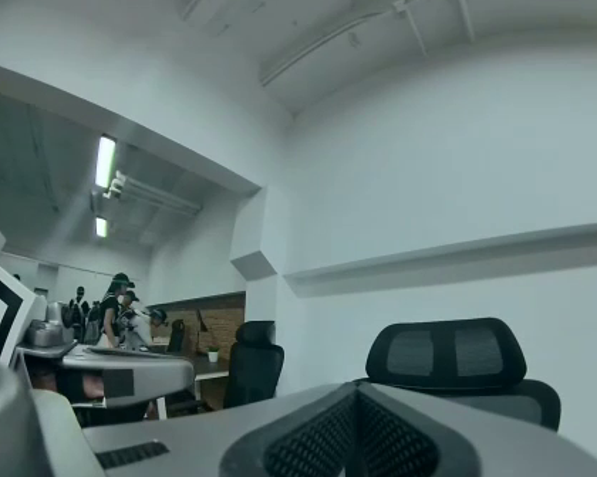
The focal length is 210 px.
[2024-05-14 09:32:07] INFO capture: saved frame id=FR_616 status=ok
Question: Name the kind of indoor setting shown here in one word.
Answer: Office

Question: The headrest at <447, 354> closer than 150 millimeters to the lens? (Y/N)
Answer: N

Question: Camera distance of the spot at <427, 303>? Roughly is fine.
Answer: approximately 852 millimeters

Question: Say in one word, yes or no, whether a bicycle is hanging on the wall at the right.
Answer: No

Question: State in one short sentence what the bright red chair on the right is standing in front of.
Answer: The chair on the right is black, not red, and it is in front of a white wall.

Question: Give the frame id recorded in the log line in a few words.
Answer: FR_616

